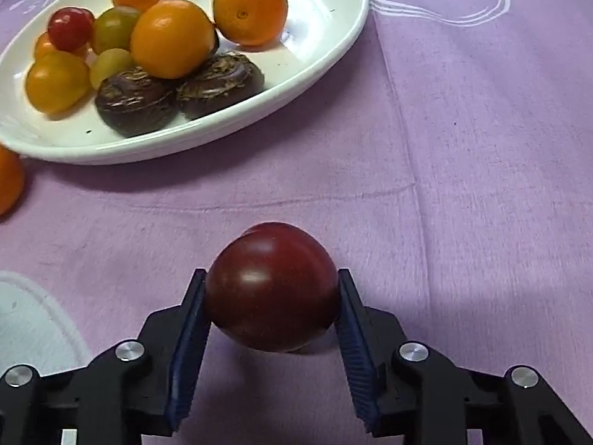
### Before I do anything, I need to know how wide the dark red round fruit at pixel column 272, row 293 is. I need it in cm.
3.7 cm

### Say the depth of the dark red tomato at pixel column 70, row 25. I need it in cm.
18.5 cm

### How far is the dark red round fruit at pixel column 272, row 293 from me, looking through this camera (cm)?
9.7 cm

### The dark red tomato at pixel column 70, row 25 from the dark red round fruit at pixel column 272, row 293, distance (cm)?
19.0 cm

